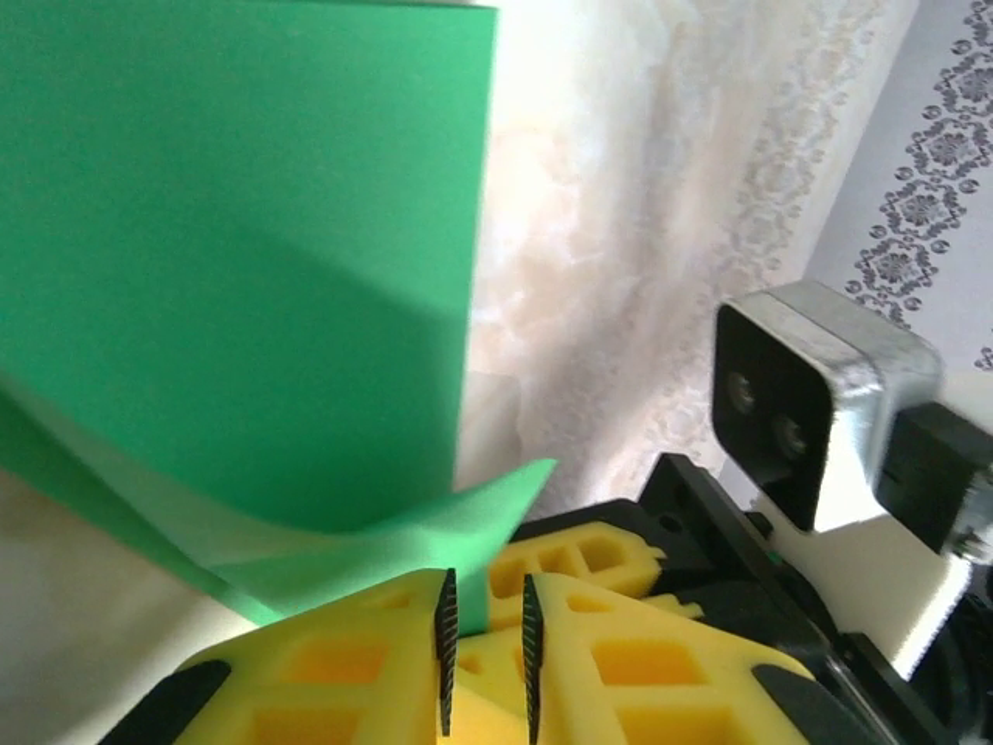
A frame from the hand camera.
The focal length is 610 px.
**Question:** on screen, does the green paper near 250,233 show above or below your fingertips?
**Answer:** The green paper near 250,233 appears above the fingertips in the picture.

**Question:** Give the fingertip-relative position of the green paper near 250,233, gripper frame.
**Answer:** It needs 3 centimeters to the left, 6 centimeters up and 0 centimeters back.

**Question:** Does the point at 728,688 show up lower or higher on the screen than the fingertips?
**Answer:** In the photo, the point at 728,688 appears lower than the fingertips.

